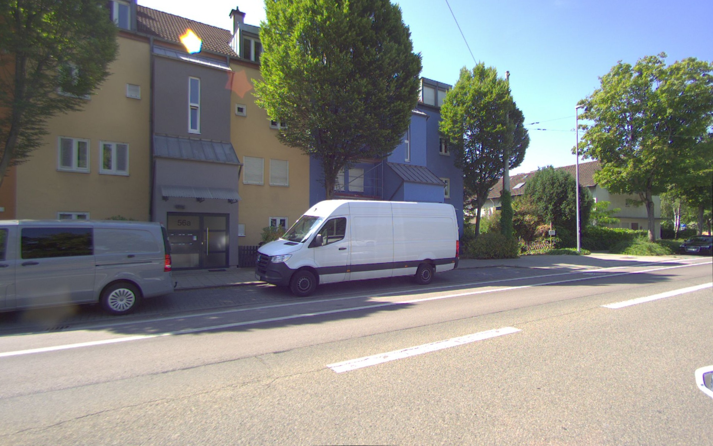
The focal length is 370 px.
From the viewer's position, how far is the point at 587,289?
9166 mm

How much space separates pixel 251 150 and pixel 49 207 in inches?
312

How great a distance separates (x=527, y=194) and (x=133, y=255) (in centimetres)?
2979

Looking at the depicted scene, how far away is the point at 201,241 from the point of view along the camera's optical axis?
13.8 meters

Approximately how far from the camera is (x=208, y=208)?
1389 cm

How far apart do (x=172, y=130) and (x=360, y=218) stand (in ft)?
29.5

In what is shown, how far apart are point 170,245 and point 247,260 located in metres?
6.48

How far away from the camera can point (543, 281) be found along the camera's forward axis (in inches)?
437

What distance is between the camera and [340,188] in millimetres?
19874

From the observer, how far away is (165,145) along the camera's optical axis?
13.6 metres

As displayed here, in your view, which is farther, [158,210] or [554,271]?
[554,271]

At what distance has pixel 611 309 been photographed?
6.65 m

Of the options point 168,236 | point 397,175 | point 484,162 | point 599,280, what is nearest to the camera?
point 168,236

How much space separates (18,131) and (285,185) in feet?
32.2

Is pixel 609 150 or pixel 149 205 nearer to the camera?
pixel 149 205

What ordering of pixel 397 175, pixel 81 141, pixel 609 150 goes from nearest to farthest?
pixel 81 141, pixel 397 175, pixel 609 150

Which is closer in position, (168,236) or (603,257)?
(168,236)

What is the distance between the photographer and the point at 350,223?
35.0 feet

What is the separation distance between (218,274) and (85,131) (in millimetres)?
7886

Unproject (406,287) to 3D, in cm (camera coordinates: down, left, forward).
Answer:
(178, -143, 1105)

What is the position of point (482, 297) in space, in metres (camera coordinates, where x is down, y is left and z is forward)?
(1.56, -2.80, 8.27)

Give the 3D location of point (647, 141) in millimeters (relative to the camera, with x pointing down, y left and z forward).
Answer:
(-5857, -20925, 26525)

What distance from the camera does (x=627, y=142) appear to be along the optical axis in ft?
97.8
